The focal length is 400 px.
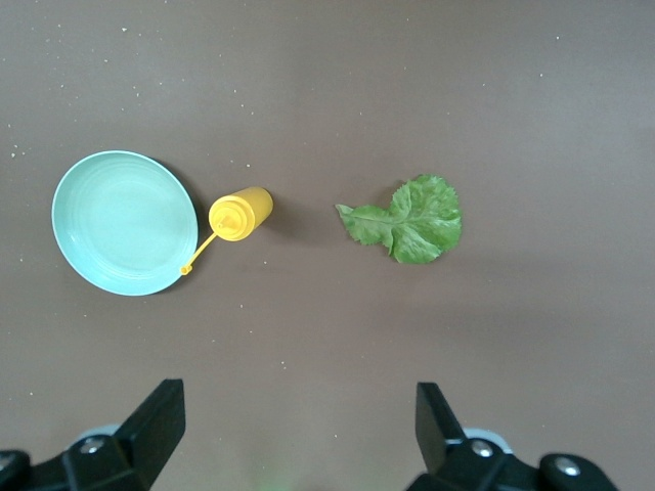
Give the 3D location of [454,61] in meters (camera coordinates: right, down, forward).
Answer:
(0.157, -0.233, 0.495)

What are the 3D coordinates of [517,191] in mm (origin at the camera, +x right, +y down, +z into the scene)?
(252, -75, 531)

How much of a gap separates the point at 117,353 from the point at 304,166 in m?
0.405

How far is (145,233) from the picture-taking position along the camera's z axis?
551 millimetres

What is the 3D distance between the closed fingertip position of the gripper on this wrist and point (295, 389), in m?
0.474

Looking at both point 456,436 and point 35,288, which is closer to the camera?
point 456,436

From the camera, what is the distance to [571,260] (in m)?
0.550

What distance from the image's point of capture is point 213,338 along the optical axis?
59.2cm

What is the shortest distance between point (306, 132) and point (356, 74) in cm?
9.7

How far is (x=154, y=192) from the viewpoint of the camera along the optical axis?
536mm

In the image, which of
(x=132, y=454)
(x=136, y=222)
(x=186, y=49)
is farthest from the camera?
(x=136, y=222)

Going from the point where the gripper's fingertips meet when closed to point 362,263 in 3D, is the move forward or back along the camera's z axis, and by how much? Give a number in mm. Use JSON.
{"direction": "forward", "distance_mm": 396}

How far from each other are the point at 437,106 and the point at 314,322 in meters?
0.341

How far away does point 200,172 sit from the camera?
0.535 m

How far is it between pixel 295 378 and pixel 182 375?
6.86 inches

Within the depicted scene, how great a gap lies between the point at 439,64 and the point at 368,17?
10.5 centimetres

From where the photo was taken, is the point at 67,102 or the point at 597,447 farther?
the point at 597,447

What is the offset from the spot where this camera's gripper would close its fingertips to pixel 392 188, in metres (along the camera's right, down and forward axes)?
(0.095, -0.139, 0.371)

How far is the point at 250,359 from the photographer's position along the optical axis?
1.963 ft

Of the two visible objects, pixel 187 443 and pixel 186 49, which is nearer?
pixel 186 49

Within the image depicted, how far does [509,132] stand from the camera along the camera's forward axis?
513mm

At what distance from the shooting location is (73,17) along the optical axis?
495 millimetres

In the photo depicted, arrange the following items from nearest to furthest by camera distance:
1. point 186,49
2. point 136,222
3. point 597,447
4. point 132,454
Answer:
1. point 132,454
2. point 186,49
3. point 136,222
4. point 597,447

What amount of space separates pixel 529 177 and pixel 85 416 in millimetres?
761

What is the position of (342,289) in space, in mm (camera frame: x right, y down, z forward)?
(17, 61, 569)

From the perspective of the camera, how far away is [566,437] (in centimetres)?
61.6

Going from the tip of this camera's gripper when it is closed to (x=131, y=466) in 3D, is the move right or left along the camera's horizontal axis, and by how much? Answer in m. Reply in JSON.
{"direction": "left", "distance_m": 0.046}
